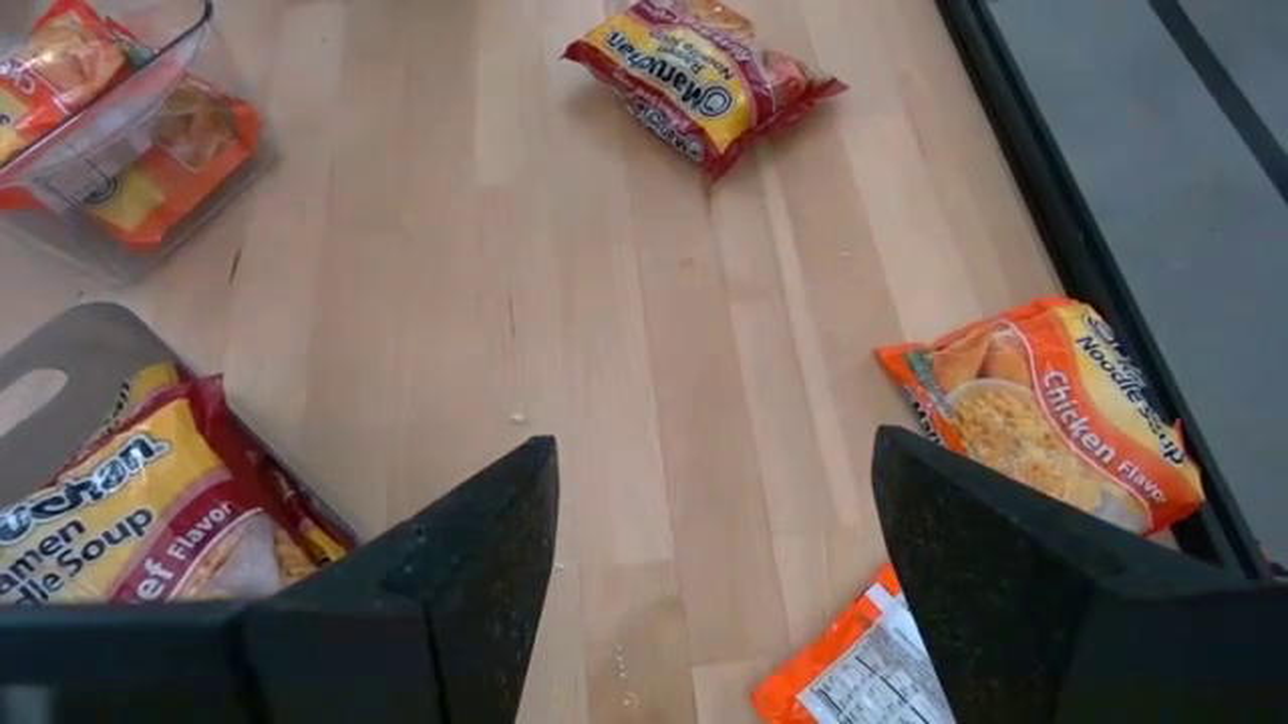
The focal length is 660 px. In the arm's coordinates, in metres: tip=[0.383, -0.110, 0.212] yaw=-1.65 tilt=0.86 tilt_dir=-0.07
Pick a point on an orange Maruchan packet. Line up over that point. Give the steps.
Orange Maruchan packet: pixel (1027, 385)
Going straight down, the gripper lands at: (670, 631)
Offset right in the image ≈ 0.169 m
Offset up in the image ≈ 0.103 m
Image right, in the arm's axes = (cos(yaw), sin(yaw)) = (cos(-1.65), sin(-1.65)) = (-0.079, -0.997)
Image up, in the arm's axes = (-sin(yaw), cos(yaw)) = (0.997, -0.079)
Move = offset right · image right + offset up · image up = 0.169 · (-0.079, -0.997) + 0.103 · (0.997, -0.079) = (0.089, -0.177) m
Goal = tip + move = (0.383, -0.110) + (0.089, -0.177) = (0.472, -0.287) m
Distance to move = √(0.089² + (-0.177)²) = 0.198 m
Lined up already (within 0.02 m)? 0.198 ≥ 0.02, so no
